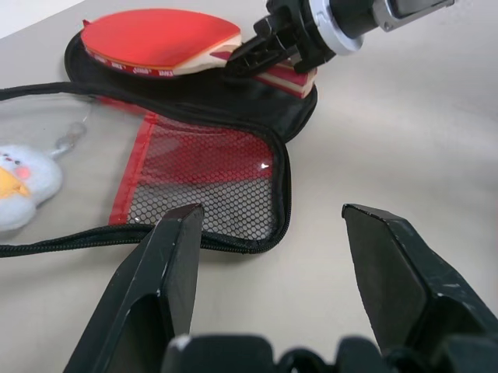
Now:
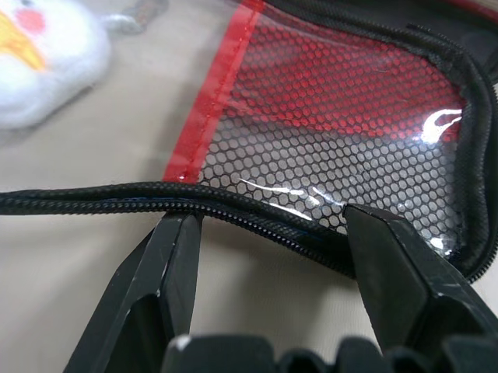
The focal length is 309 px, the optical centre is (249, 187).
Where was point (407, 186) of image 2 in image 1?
[247, 204]
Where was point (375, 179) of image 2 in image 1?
[229, 203]
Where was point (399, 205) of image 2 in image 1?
[243, 215]
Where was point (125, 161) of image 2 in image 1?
[87, 222]
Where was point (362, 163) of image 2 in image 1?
[221, 196]
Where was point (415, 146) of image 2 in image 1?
[249, 182]
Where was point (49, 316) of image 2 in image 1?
[58, 310]
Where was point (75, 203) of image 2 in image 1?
[65, 245]
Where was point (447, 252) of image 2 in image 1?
[268, 234]
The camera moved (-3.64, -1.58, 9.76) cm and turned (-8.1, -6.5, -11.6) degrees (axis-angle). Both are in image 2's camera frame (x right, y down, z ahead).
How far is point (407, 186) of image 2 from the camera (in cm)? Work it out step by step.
Match in image 1: (247, 204)
Lens distortion: small
Without the rotation = (247, 204) rotated by (8.1, 6.5, 11.6) degrees = (283, 163)
Parallax in x = 283 - 407 = -124 px
Pixels from centre = 283 - 249 = 34 px
Depth = (focal length * move right - pixels from centre * move ahead) / parallax = (309 * (-3.64) - 34 * 9.76) / (-124) = (-1124.76 - 331.84) / (-124) = -1456.6 / (-124) = 11.7 cm
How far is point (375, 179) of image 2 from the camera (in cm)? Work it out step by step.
Match in image 1: (229, 203)
Lens distortion: small
Without the rotation = (229, 203) rotated by (8.1, 6.5, 11.6) degrees = (266, 159)
Parallax in x = 266 - 375 = -109 px
Pixels from centre = 266 - 249 = 17 px
Depth = (focal length * move right - pixels from centre * move ahead) / parallax = (309 * (-3.64) - 17 * 9.76) / (-109) = (-1124.76 - 165.92) / (-109) = -1290.68 / (-109) = 11.8 cm
